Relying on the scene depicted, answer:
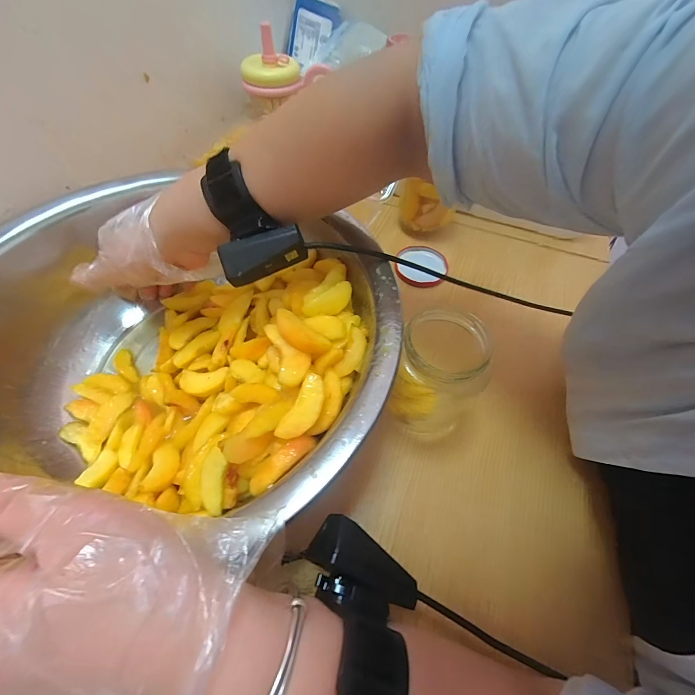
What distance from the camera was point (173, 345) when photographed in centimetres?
35.6

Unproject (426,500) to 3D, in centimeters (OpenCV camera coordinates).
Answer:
(7.4, 14.3, 31.0)

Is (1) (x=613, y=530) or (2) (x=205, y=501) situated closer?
(2) (x=205, y=501)

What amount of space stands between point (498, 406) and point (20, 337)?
465 mm

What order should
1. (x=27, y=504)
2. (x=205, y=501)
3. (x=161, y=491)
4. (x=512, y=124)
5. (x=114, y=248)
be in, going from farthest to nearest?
(x=114, y=248) > (x=161, y=491) > (x=205, y=501) > (x=512, y=124) > (x=27, y=504)

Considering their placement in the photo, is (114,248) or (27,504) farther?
(114,248)

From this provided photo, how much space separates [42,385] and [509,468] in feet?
1.488

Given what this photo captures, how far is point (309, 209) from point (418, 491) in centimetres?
27.8

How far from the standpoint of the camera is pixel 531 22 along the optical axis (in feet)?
0.584

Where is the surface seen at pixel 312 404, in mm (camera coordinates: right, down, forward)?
(-24, 40, 236)

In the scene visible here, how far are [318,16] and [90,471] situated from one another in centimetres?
88.5

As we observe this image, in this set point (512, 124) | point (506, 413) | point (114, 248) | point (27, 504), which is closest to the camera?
point (27, 504)

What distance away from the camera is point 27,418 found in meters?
0.292

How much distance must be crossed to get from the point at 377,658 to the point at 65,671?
0.126 metres

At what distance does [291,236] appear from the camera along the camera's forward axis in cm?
27.0

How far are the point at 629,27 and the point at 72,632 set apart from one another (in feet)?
1.091

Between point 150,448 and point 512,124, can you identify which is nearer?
point 512,124

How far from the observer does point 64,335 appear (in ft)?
1.140

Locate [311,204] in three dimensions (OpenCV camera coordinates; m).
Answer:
(-0.031, -0.126, 0.292)

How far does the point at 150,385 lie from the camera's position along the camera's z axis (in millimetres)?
328

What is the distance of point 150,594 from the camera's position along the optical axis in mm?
123

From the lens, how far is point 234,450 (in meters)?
0.230

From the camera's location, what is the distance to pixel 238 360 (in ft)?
1.025
